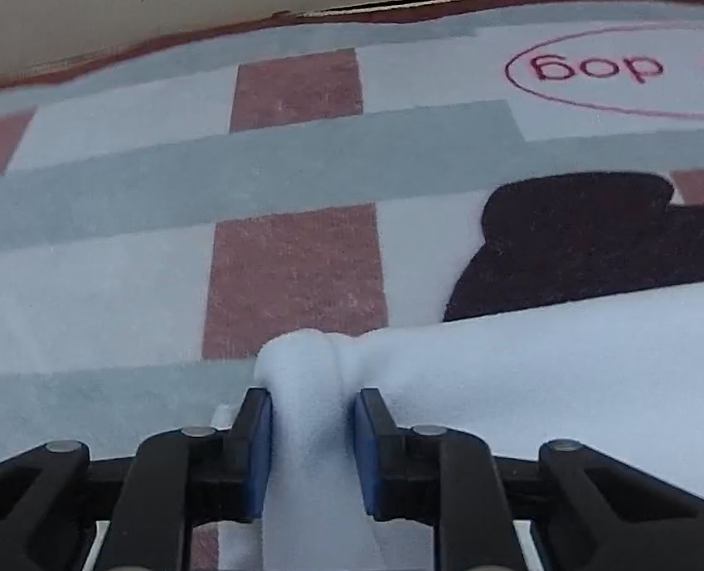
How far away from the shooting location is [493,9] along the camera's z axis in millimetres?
392

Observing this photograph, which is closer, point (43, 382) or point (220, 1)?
point (43, 382)

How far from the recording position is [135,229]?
0.947ft

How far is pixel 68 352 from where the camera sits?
24.0 centimetres

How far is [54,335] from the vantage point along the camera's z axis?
247 mm

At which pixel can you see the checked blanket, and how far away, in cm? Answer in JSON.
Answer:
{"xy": [99, 195], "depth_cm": 31.0}

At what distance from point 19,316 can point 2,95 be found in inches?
9.60

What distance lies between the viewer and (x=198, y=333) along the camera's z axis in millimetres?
243

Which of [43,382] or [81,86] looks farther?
[81,86]

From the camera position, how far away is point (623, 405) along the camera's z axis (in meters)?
0.172

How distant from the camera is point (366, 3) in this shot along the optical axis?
383mm

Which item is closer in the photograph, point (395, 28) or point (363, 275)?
point (363, 275)

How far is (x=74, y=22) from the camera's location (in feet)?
1.240

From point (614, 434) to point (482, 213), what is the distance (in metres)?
0.128

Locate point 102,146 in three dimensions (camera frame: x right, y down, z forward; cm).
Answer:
(-14.7, -8.4, 34.0)

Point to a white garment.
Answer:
(672, 410)

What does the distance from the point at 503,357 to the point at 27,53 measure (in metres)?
0.409

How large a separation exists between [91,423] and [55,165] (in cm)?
18.9

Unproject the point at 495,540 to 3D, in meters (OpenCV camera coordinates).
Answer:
(0.019, 0.033, 0.074)
